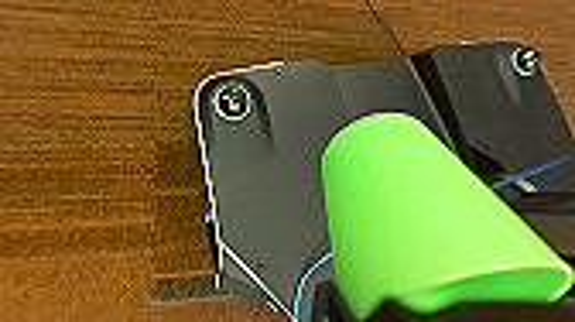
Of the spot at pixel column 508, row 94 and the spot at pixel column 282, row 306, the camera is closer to the spot at pixel column 282, row 306.
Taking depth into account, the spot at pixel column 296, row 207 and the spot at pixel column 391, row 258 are 33.1 cm apart.
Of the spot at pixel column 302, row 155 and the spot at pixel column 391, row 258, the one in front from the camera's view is the spot at pixel column 391, row 258.
